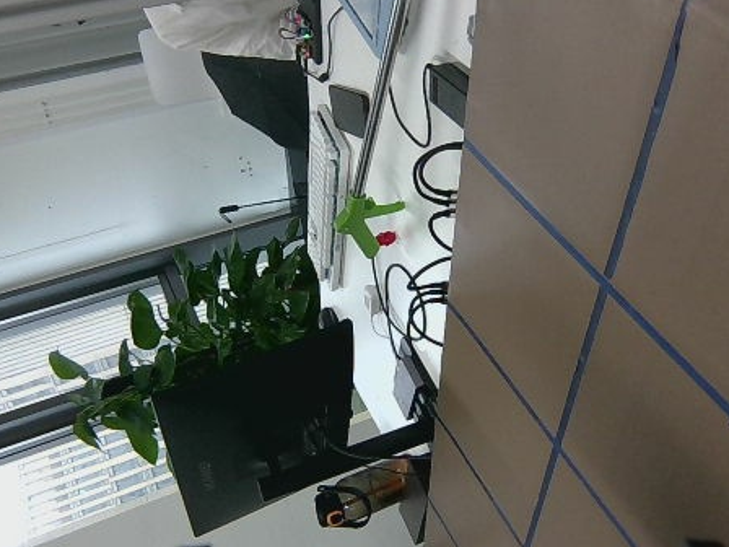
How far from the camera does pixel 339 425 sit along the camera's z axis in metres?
1.32

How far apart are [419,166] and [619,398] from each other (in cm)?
37.4

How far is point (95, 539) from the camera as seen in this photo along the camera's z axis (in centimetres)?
263.2

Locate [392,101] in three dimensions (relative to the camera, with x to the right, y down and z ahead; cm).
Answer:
(4.1, -24.9, 110.1)

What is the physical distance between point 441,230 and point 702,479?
1.654 feet

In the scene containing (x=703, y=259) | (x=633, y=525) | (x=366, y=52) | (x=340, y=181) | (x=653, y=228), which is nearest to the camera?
(x=703, y=259)

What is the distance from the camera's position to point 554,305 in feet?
2.36

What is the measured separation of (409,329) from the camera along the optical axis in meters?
1.24

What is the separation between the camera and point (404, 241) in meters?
1.23

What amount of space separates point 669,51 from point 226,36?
131.5 cm

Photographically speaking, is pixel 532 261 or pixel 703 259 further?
pixel 532 261

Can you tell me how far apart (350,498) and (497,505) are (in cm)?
53.9

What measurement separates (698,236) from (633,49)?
137mm

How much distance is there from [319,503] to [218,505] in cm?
22.7

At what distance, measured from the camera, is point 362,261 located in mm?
1453

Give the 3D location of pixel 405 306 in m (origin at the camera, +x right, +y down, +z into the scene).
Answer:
(0.072, 0.058, 1.304)

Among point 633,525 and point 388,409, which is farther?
point 388,409

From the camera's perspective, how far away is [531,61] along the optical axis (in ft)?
2.09

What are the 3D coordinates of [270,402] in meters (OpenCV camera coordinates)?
(-0.146, 0.202, 1.182)

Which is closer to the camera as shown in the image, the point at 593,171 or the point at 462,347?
the point at 593,171

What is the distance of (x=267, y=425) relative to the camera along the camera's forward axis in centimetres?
122.3

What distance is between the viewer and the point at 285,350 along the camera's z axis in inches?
44.12

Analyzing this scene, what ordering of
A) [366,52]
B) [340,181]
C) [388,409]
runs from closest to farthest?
[366,52]
[340,181]
[388,409]
